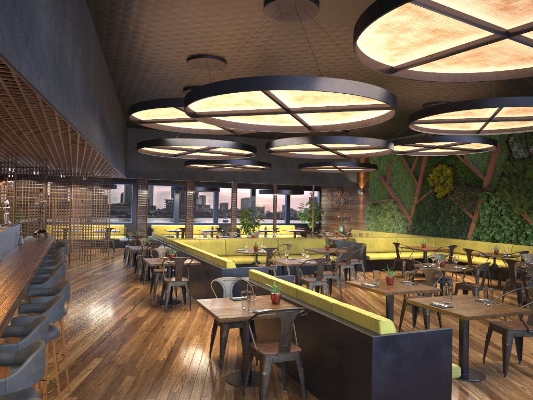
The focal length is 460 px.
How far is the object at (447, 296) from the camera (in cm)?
505.2
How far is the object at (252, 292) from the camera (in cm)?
496.9
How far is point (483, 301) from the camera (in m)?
5.16
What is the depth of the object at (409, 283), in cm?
636.1
